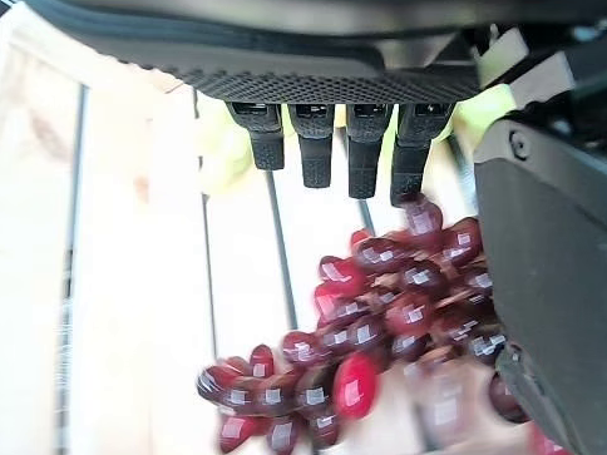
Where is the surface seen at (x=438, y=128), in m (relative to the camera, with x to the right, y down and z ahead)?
(0.047, -0.035, 0.128)

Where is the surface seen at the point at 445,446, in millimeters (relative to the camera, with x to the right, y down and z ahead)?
(73, 111, 190)

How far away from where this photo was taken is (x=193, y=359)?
287mm

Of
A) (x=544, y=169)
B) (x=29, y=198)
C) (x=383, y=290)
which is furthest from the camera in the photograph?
(x=29, y=198)

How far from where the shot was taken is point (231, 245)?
29.5 centimetres

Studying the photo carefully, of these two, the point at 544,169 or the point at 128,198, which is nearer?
the point at 544,169

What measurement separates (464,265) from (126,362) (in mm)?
235

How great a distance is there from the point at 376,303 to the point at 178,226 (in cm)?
20.1

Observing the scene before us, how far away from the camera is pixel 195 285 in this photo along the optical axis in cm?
30.4

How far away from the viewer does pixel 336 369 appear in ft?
0.62

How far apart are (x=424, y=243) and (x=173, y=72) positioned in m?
0.15

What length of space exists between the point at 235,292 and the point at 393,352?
0.449 ft

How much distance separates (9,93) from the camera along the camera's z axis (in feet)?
0.92

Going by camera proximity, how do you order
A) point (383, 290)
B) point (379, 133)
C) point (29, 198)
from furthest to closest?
point (29, 198) → point (383, 290) → point (379, 133)

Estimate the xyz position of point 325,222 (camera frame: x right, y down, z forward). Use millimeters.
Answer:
(16, -4, 256)

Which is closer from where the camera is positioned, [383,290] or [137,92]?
[383,290]

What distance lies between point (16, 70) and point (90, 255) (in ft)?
0.47

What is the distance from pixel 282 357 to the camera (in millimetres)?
206

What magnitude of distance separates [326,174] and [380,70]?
0.10 metres

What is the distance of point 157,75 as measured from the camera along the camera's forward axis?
35.2cm

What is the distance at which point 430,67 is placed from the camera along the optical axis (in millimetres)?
60

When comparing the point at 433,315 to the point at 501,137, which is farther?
the point at 433,315

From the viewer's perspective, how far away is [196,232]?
1.034 feet
